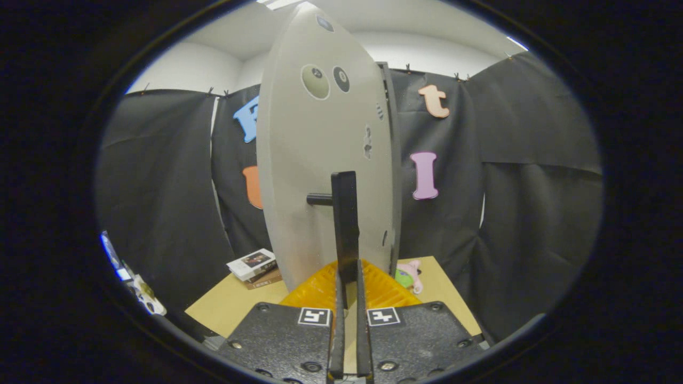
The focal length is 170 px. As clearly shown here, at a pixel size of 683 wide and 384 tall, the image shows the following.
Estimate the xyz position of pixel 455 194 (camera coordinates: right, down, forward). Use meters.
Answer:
(0.665, 0.007, 0.894)

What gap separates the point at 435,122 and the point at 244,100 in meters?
1.35

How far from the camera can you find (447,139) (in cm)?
85.1

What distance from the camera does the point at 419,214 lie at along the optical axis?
942 mm

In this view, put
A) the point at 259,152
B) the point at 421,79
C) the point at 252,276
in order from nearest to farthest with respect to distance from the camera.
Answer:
the point at 259,152
the point at 252,276
the point at 421,79

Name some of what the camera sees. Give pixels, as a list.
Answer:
- black vertical bar handle (344, 214)
- wooden table (235, 306)
- orange ribbed mat (320, 291)

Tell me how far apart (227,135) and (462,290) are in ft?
7.21

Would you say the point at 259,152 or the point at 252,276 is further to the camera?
the point at 252,276

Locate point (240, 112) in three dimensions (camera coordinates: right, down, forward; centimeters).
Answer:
(-77.0, -67.8, 93.5)

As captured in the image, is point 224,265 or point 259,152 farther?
point 224,265

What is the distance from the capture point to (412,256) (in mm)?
990

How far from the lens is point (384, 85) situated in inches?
14.34

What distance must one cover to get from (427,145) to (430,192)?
0.31 metres

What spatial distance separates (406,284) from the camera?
0.58m

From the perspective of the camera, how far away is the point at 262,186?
116 millimetres

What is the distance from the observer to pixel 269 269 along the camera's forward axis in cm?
73.6

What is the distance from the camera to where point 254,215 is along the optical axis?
0.98m

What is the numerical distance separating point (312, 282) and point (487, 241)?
1166mm
